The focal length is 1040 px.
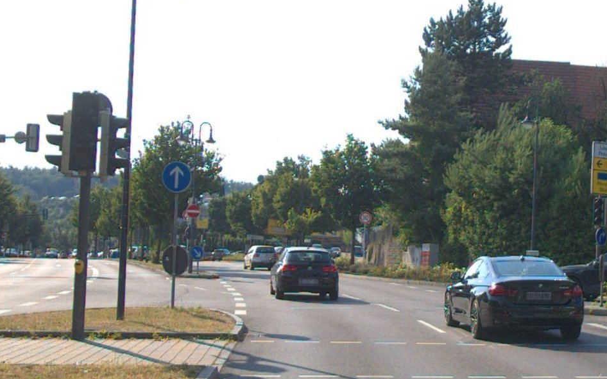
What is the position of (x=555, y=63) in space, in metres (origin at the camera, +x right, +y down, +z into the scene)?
(18.21, -8.68, 74.01)

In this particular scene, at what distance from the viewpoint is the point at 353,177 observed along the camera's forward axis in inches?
2157

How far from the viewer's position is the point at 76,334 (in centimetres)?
1599

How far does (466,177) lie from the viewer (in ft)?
155

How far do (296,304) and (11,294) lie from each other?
8.31 m

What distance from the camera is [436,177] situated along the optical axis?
182ft

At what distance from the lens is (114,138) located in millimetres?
16159

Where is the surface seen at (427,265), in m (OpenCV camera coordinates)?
(5.40, 3.16, 44.85)

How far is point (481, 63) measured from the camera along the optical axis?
63.6 m

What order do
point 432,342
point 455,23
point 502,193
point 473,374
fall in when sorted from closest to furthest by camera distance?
point 473,374 < point 432,342 < point 502,193 < point 455,23

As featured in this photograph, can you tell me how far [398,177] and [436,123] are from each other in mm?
3873

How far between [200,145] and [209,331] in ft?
140

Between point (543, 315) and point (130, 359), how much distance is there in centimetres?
675

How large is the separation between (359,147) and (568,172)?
1702 cm

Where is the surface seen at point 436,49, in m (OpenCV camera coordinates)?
(7.37, -7.38, 57.18)

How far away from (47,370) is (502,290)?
792 cm

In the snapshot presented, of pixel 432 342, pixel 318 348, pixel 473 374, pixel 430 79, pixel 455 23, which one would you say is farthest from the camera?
pixel 455 23

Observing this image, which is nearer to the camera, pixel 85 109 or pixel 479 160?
pixel 85 109

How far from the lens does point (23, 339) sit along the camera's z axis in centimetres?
1589

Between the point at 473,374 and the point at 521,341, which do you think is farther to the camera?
the point at 521,341

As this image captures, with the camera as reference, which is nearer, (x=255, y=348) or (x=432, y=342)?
(x=255, y=348)

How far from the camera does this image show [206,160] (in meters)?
58.3

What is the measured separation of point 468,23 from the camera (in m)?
64.5
